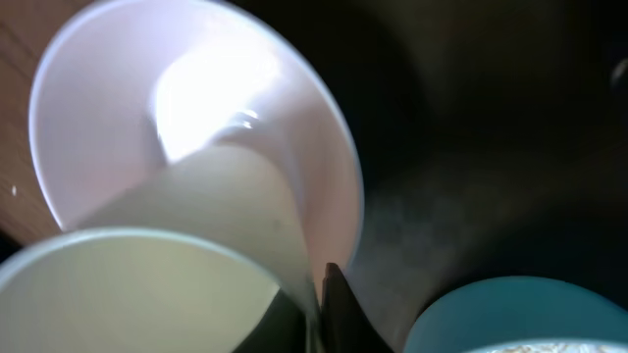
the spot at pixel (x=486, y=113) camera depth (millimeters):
119
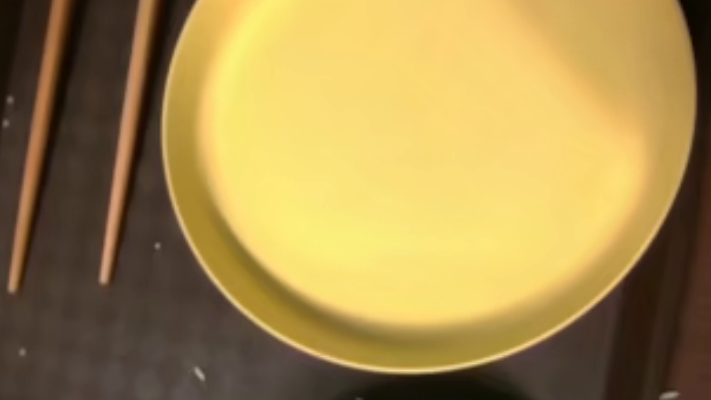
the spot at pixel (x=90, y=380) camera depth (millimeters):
313
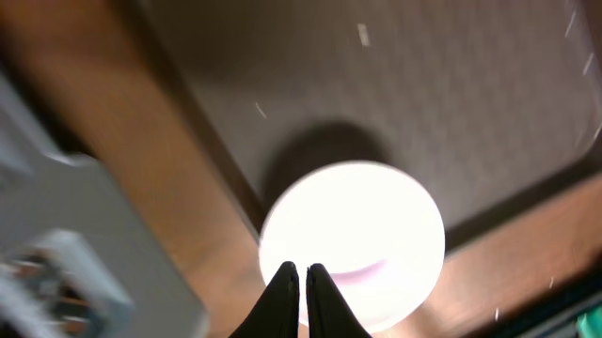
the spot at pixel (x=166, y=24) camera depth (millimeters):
200
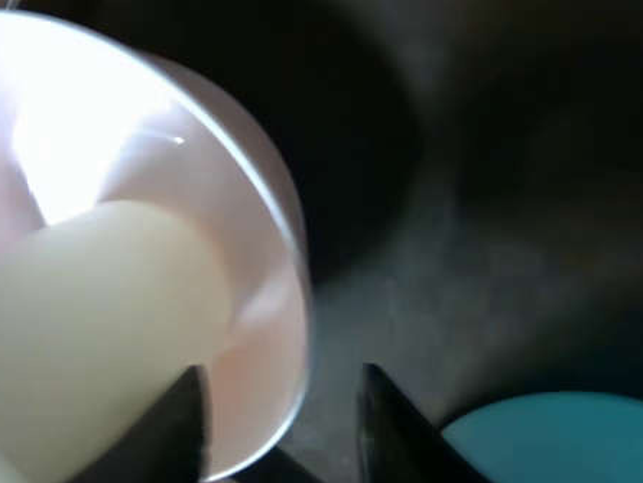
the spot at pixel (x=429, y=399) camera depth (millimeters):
154
